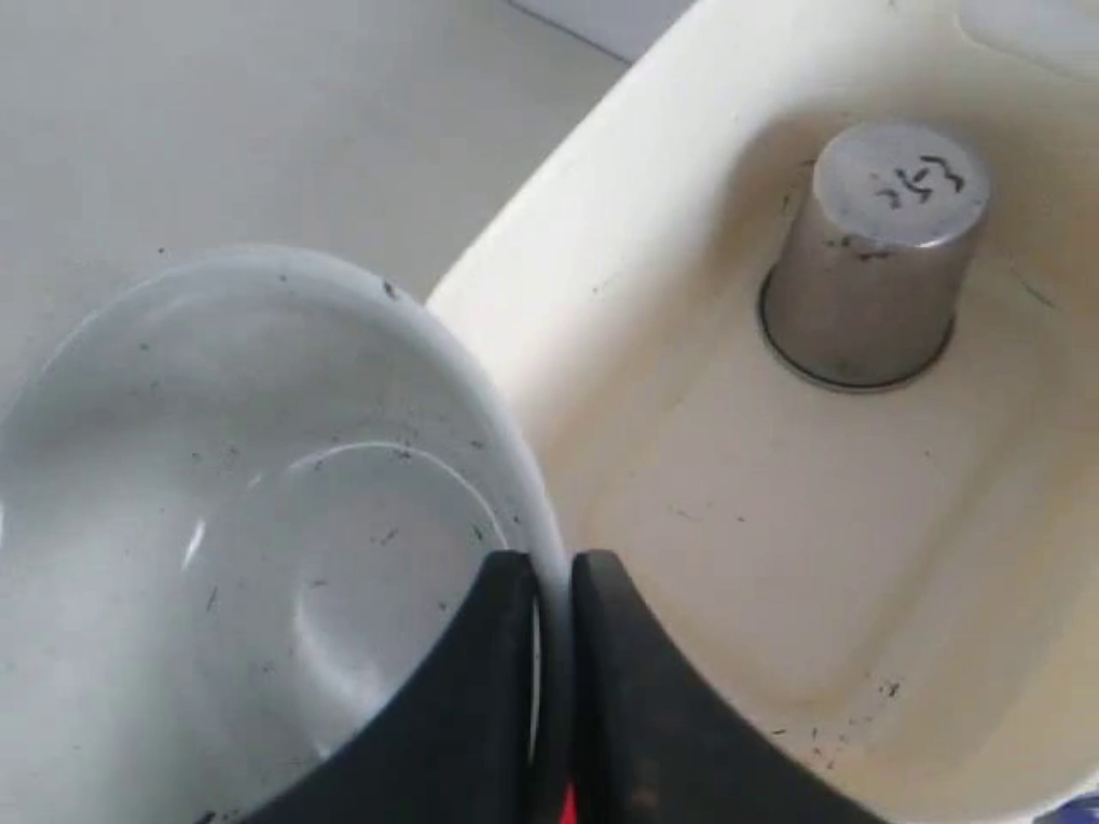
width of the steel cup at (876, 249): 6 cm
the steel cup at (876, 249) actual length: 10 cm
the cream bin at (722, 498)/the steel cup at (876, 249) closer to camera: the steel cup
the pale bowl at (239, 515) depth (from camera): 16 cm
